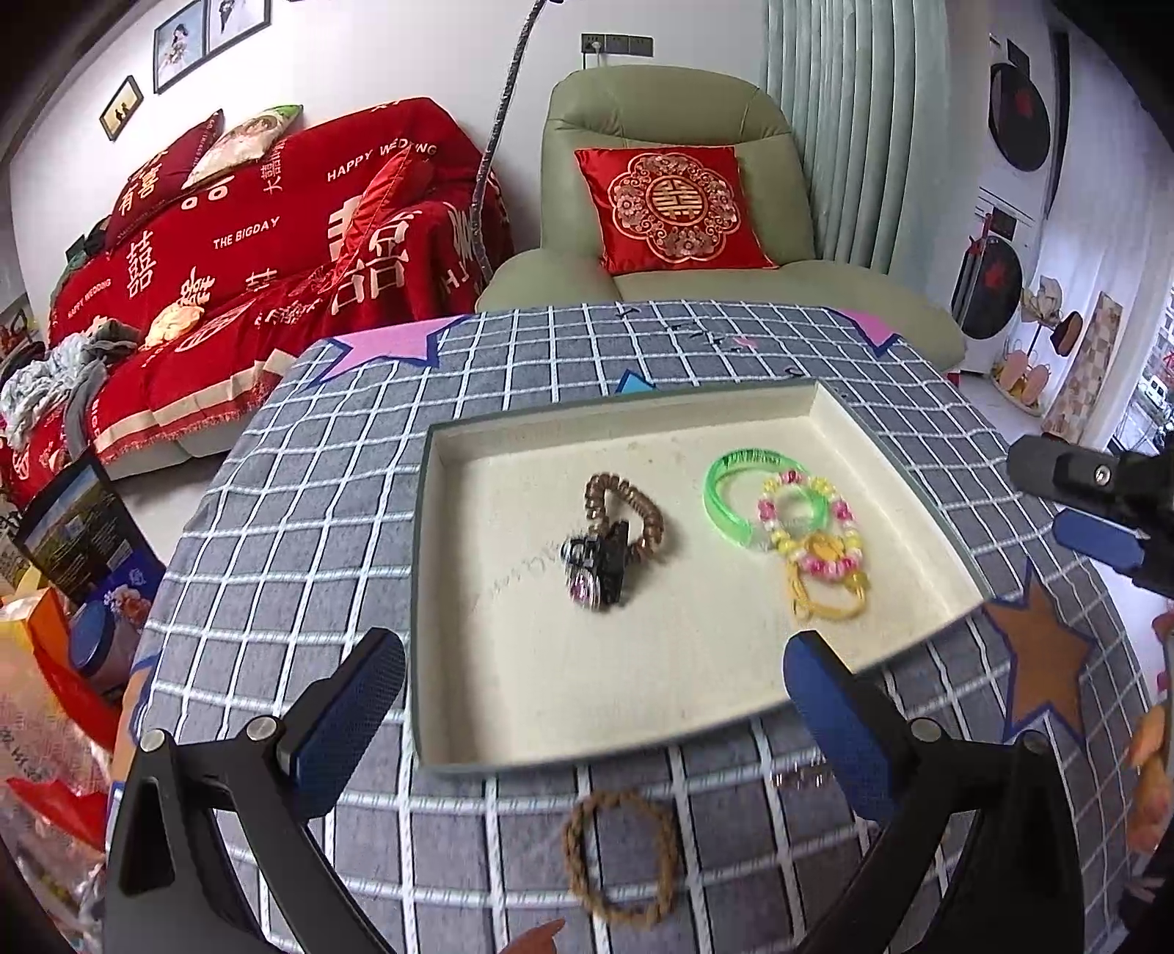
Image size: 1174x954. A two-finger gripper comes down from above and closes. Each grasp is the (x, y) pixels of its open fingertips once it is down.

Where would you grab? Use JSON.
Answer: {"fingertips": [[555, 522], [688, 536]]}

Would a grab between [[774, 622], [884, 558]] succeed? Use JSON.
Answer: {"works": false, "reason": "slips"}

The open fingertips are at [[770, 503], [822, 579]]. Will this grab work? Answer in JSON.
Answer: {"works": false, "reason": "too_narrow"}

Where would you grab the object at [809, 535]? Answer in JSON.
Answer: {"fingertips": [[758, 489], [836, 597]]}

